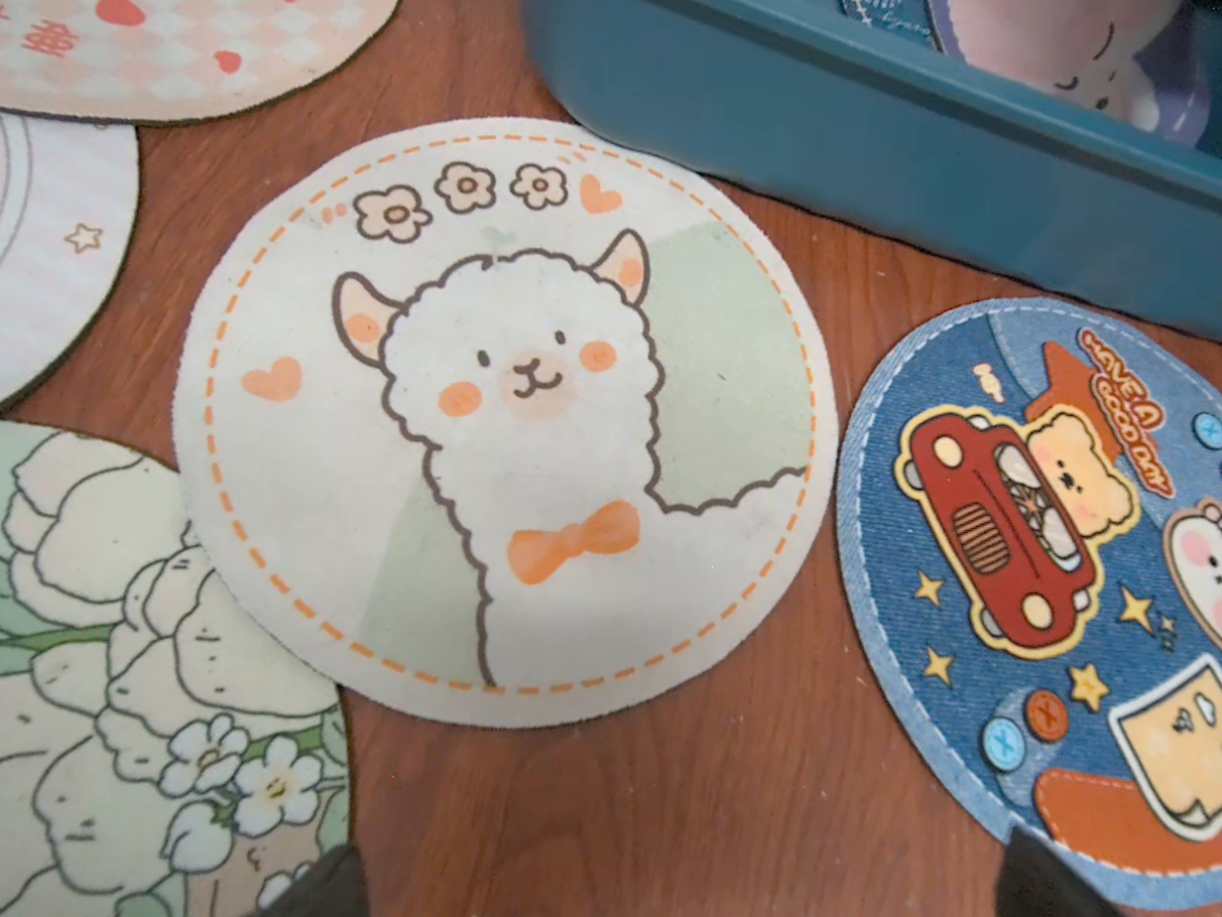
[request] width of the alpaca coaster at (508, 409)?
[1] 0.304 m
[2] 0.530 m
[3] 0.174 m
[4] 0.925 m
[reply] 3
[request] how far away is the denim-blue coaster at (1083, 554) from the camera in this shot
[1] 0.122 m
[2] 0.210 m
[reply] 2
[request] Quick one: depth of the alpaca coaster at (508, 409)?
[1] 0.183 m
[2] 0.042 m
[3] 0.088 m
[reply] 1
